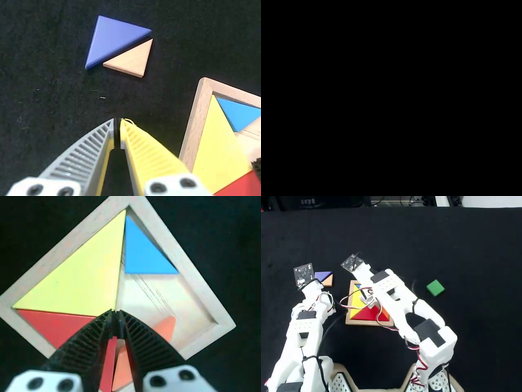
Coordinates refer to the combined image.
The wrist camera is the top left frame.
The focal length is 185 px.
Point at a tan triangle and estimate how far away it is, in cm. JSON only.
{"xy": [130, 59], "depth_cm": 16.1}
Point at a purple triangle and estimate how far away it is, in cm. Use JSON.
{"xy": [112, 38], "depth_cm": 16.2}
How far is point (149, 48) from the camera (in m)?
0.165
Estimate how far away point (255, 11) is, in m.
0.186
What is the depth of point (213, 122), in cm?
15.8
